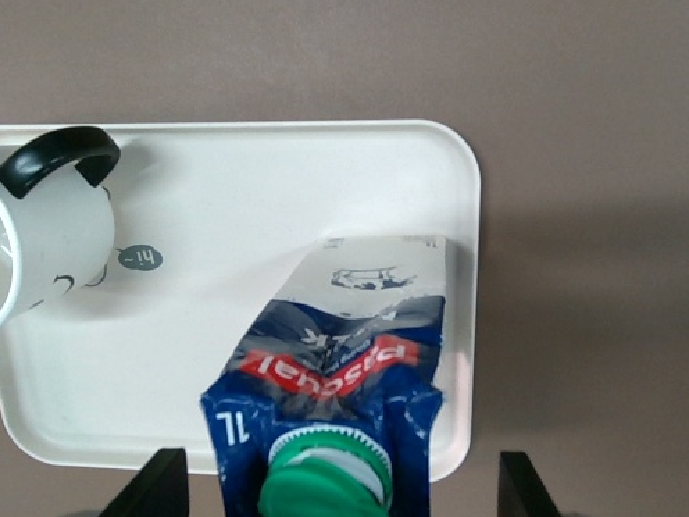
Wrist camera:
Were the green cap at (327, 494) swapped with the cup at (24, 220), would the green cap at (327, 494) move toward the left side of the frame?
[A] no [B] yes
[B] yes
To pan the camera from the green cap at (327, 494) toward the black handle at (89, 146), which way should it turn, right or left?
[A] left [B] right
[A] left
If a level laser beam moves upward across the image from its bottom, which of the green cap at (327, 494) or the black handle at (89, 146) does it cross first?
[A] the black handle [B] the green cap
[B] the green cap
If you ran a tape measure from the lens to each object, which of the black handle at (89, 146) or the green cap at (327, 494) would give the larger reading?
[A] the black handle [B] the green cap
[A] the black handle
